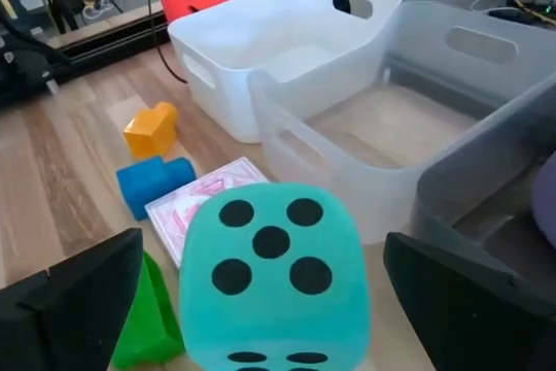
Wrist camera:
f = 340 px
Which direction in the image, down or up, should the pink-white card be moved toward the teal die?
down
Across the image, toward the pink-white card, which way does the teal die need to go? Left or right?
left
After a forward step of 4 inches, would the gripper's fingertips sit short of the pink-white card? True or false?
true
